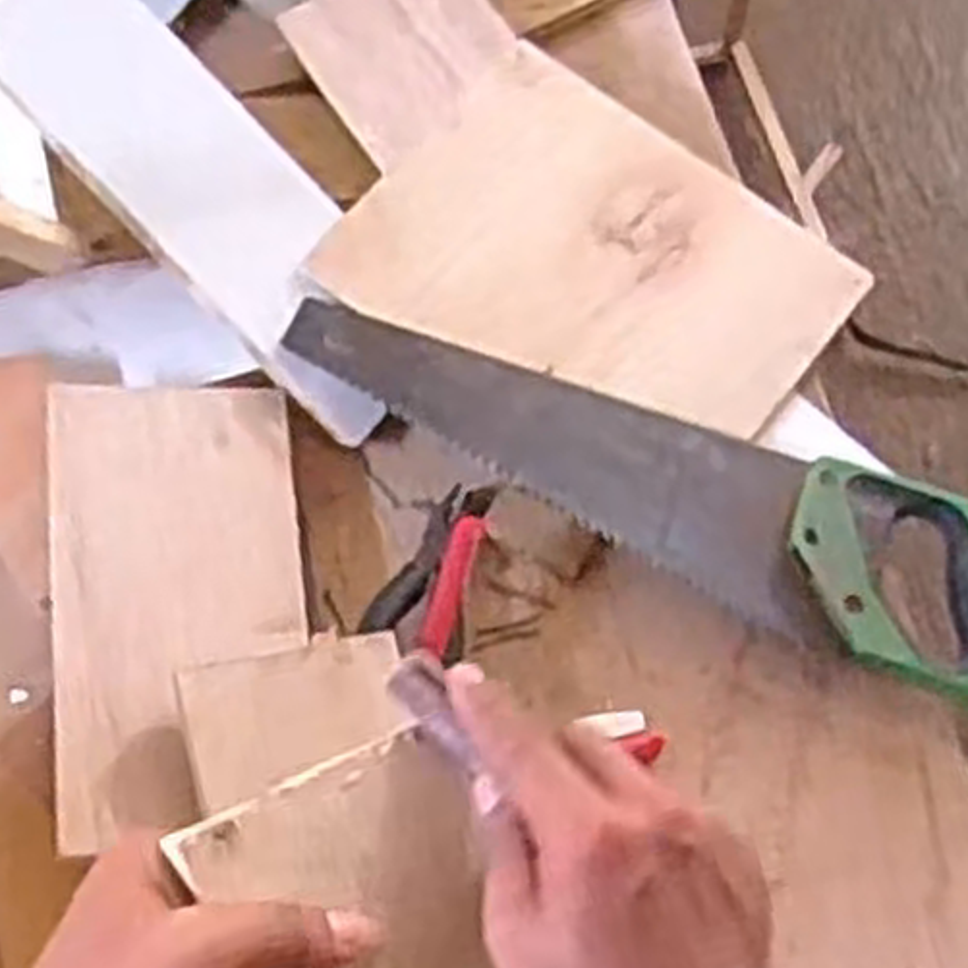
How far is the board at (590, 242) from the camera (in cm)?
91.4
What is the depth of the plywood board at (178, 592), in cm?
80.3
